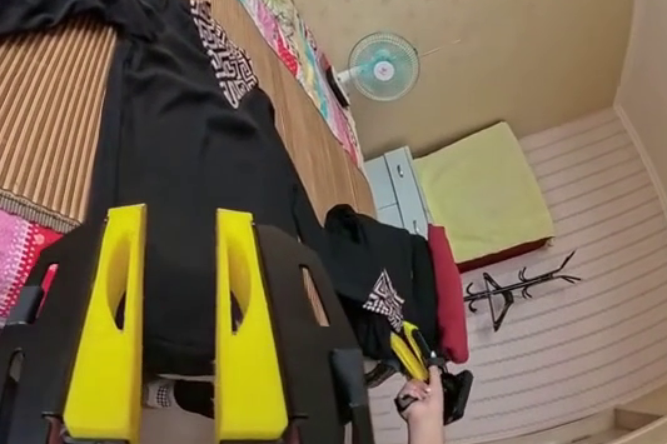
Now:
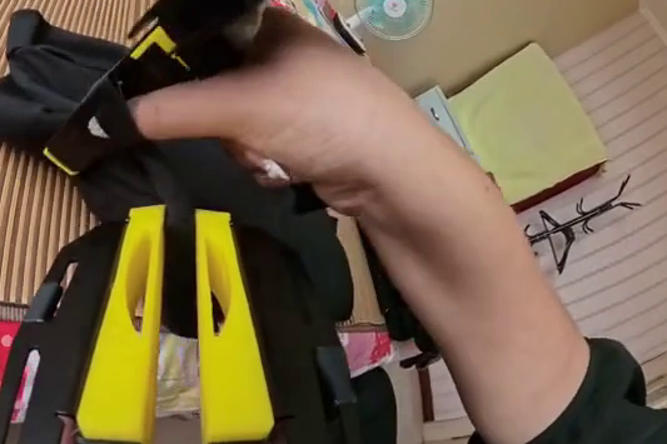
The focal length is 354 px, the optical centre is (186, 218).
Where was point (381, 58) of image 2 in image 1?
[360, 113]
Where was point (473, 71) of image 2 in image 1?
[441, 138]
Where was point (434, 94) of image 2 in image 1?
[402, 153]
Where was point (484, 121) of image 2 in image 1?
[444, 185]
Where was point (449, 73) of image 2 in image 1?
[420, 137]
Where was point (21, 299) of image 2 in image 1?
hidden
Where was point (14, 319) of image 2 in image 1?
hidden
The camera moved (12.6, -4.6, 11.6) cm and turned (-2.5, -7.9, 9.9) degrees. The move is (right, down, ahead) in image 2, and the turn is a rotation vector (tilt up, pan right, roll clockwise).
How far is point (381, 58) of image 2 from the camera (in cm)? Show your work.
Same point in image 1: (360, 113)
Lens distortion: too large to triangulate
Depth ≈ 188.9 cm
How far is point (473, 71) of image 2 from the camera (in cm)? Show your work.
Same point in image 1: (441, 138)
Lens distortion: too large to triangulate
Depth ≈ 189.1 cm
